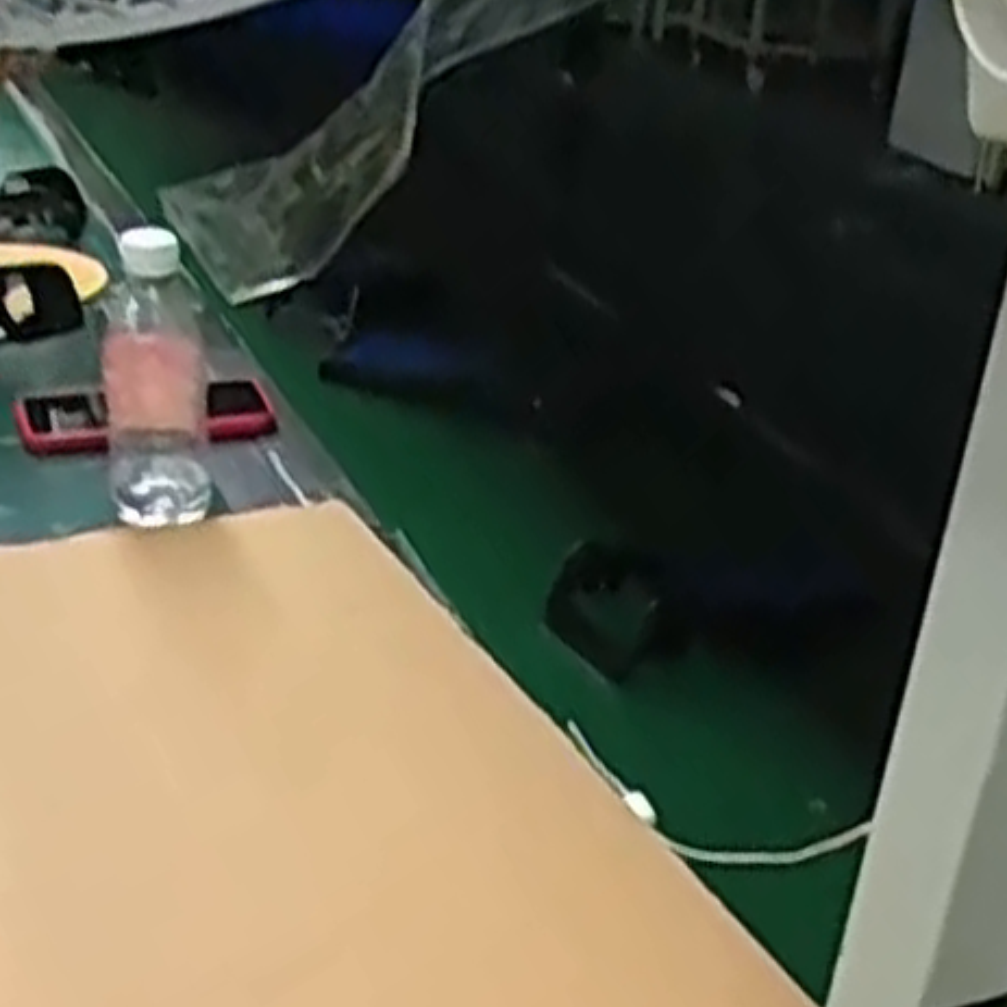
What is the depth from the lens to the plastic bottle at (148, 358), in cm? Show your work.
Edge pixels: (148, 225), (160, 529)
Actual size across the view ≈ 17.4 cm
Size in pixels = √((160 - 148)² + (529 - 225)²) = 304 px
Focal length ≈ 1590 px
Distance = focal length × actual size / size in pixels = 1590 × 17.4 / 304 = 91.0 cm
